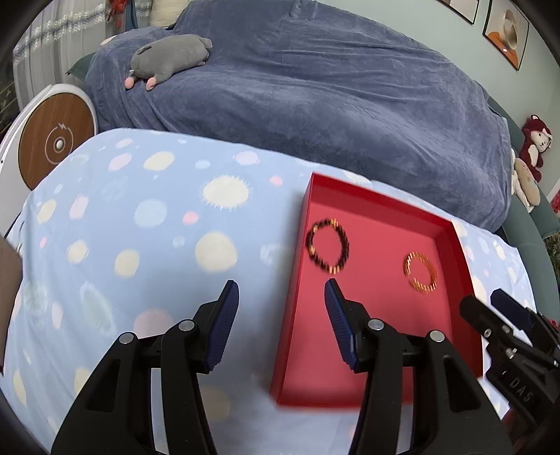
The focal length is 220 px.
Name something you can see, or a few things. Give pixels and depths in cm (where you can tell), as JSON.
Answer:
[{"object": "grey plush toy", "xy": [168, 58], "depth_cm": 60.4}, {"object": "blue-grey blanket", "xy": [315, 88], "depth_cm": 76.5}, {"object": "dark beaded bracelet", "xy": [328, 250]}, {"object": "gold chain bracelet", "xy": [420, 272]}, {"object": "shallow red tray", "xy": [455, 242], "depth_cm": 24.0}, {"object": "spotted cloth", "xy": [140, 228], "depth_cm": 21.6}]

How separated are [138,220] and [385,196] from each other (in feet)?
1.02

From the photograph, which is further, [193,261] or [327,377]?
[193,261]

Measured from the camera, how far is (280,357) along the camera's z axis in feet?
0.46

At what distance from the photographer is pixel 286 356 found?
126mm

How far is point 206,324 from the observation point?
0.08 m

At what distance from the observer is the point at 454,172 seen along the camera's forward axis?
0.66 metres

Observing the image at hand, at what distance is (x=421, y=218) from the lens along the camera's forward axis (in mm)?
266

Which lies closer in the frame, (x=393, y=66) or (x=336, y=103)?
(x=336, y=103)

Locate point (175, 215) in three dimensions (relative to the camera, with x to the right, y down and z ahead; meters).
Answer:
(-0.126, -0.015, 0.237)

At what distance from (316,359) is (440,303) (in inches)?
7.58

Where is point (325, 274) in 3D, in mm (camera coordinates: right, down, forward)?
(48, 50, 223)

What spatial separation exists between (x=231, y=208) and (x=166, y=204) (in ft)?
0.28

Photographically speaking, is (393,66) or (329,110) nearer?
(329,110)

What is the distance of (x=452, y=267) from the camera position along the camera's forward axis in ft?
0.77

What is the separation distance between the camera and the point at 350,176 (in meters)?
0.35

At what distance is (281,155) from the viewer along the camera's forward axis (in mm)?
346

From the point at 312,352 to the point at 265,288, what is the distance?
77mm
